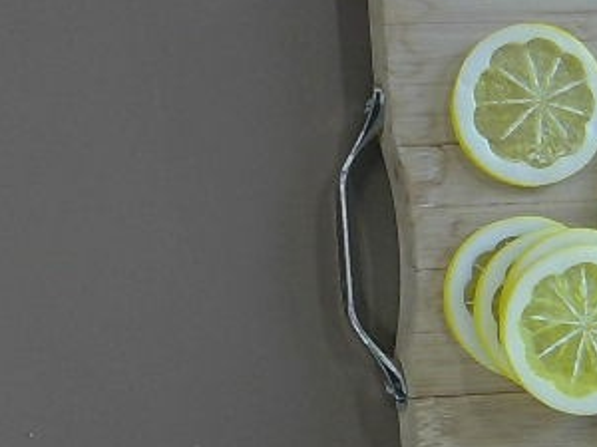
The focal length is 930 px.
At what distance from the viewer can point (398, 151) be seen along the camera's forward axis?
33.7 centimetres

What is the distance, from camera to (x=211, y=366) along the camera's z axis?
0.332 metres

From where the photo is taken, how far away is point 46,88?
329mm

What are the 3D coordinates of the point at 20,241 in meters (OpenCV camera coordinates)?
(-0.099, 0.006, 0.322)

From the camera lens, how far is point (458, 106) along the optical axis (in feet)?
1.114

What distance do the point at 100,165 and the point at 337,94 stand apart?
0.092 meters

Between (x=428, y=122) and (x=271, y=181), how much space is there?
0.060 meters

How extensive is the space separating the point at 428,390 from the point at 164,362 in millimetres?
94

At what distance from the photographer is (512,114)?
13.52 inches

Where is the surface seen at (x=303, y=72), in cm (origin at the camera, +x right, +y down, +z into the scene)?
(0.2, -5.6, 35.0)

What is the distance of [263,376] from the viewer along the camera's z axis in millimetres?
336

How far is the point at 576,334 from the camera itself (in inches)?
12.93

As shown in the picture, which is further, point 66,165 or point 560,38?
point 560,38

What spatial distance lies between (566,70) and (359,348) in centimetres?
12.5

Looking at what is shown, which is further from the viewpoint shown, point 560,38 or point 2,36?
point 560,38

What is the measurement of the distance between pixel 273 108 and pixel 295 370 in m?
0.097

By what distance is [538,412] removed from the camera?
1.111ft

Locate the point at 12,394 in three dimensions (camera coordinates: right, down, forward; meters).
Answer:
(-0.100, 0.061, 0.317)

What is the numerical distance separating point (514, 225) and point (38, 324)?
17.2 centimetres

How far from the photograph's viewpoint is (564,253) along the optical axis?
32.9 cm
